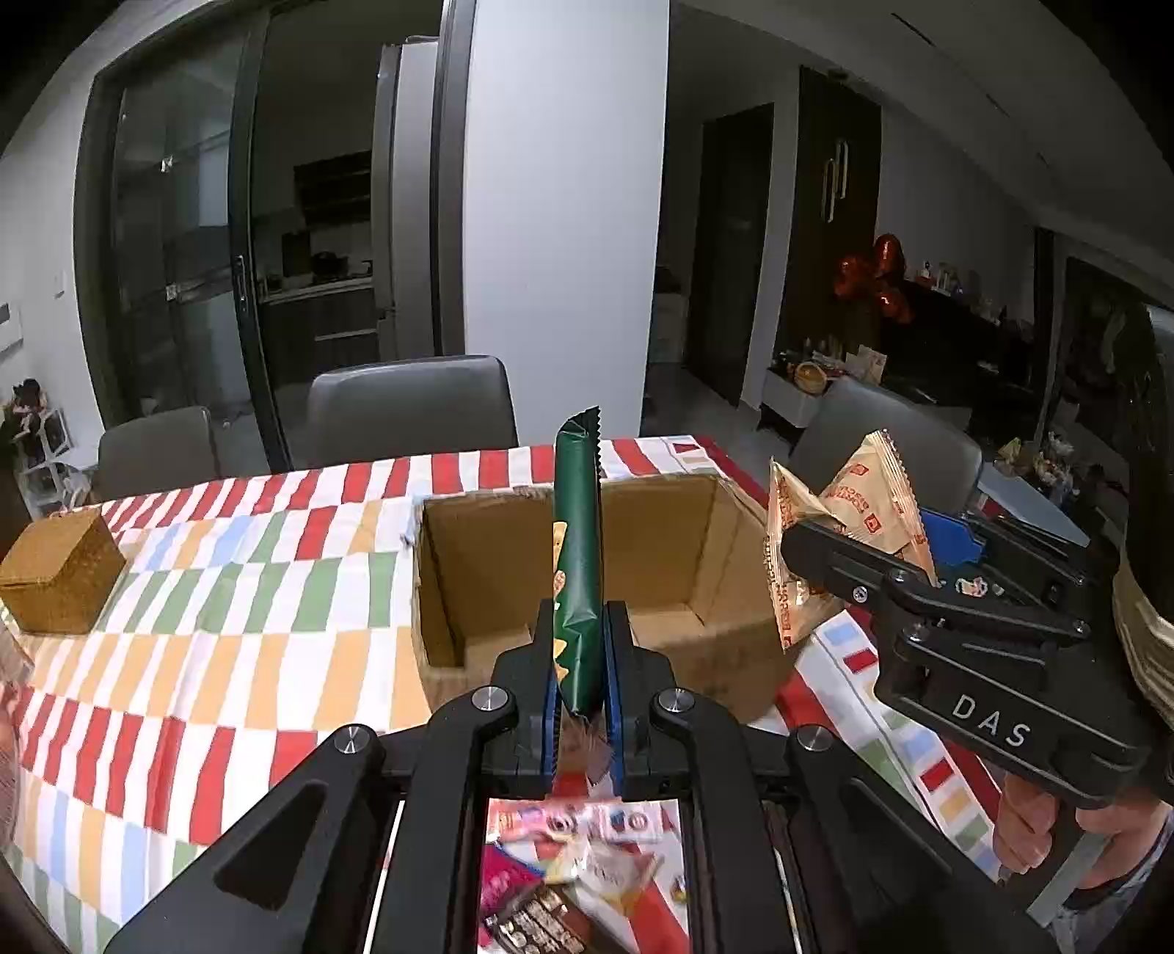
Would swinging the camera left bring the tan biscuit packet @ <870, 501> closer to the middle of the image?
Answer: No.
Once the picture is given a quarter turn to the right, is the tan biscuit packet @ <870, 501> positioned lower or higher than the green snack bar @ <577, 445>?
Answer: Lower.
